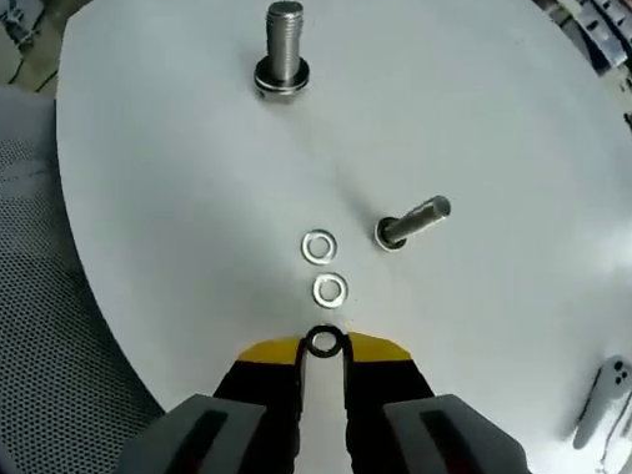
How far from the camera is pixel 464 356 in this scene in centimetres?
13.9

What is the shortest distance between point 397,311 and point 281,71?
155 mm

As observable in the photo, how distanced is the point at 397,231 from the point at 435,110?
0.12 metres

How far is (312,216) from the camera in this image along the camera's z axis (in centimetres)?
14.5

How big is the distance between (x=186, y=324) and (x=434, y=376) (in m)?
0.15

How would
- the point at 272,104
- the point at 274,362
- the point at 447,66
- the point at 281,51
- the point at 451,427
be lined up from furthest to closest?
the point at 447,66, the point at 272,104, the point at 281,51, the point at 274,362, the point at 451,427

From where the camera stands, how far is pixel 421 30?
192 millimetres

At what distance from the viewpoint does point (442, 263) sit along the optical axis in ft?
0.49

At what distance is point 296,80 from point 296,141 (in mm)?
41

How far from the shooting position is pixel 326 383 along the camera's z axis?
12.9 cm

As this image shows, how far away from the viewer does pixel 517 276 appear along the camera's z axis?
0.15m

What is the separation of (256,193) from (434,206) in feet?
0.31

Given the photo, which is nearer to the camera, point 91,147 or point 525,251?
point 91,147

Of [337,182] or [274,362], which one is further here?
[337,182]

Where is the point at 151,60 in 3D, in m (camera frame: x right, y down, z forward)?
(-0.140, -0.147, 0.154)

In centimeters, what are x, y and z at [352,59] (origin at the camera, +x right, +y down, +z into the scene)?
(2.9, -13.8, 17.1)

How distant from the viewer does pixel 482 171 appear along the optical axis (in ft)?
0.54

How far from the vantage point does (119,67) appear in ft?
0.49

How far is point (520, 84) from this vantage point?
20.2 centimetres

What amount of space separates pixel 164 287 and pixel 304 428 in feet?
0.37

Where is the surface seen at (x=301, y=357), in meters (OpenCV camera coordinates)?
(-0.005, 0.044, 0.090)

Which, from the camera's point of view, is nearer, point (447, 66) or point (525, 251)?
point (525, 251)

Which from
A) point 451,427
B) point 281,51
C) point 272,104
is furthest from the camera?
point 272,104
